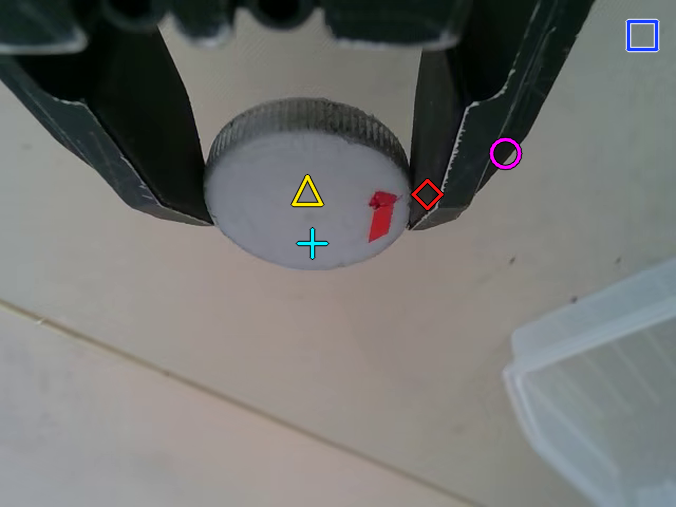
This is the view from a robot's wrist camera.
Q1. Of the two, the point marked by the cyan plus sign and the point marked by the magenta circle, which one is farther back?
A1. The point marked by the cyan plus sign

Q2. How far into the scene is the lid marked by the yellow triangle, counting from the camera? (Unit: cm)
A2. 8.7 cm

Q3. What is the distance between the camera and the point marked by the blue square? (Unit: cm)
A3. 11.2 cm

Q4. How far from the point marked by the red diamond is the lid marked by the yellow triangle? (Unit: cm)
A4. 2.4 cm

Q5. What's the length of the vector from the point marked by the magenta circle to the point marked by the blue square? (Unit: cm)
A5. 8.2 cm

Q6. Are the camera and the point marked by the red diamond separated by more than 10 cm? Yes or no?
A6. No

